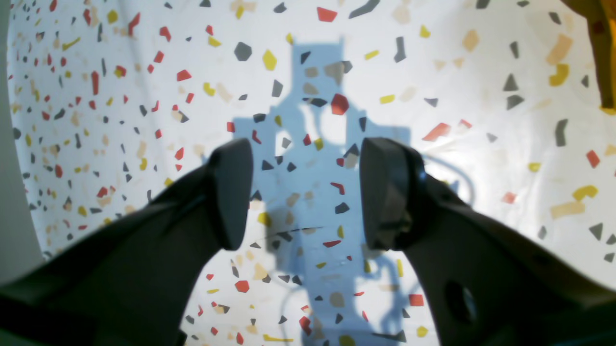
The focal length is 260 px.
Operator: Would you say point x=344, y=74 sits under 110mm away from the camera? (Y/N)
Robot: N
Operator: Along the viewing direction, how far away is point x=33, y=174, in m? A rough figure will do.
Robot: about 0.30m
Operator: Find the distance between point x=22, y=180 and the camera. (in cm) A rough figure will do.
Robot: about 30cm
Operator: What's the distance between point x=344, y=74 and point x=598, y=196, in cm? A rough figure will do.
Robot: about 16cm
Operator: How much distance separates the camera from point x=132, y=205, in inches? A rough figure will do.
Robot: about 10in
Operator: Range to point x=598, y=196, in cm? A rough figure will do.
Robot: about 14cm
